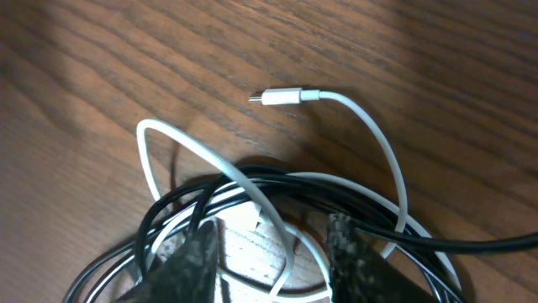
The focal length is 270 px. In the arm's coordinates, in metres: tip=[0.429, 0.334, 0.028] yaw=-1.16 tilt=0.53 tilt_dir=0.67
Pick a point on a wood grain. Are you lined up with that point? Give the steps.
Wood grain: pixel (113, 62)
Going straight down, the gripper lands at: (276, 232)
Error right in the image ≈ -0.087 m
Error up in the image ≈ 0.084 m
Image right, in the arm's axes = (cos(yaw), sin(yaw)) = (cos(-1.16), sin(-1.16)) = (0.399, -0.917)
Image up, in the arm's axes = (-sin(yaw), cos(yaw)) = (0.917, 0.399)
Move = error right × image right + error up × image up = -0.087 × (0.399, -0.917) + 0.084 × (0.917, 0.399) = (0.042, 0.113) m
Target = tip + move = (0.429, 0.334) + (0.042, 0.113) = (0.471, 0.447) m
Length of the move = √(0.042² + 0.113²) = 0.121 m
Lined up (within 0.02 m)? 0.121 ≥ 0.02, so no
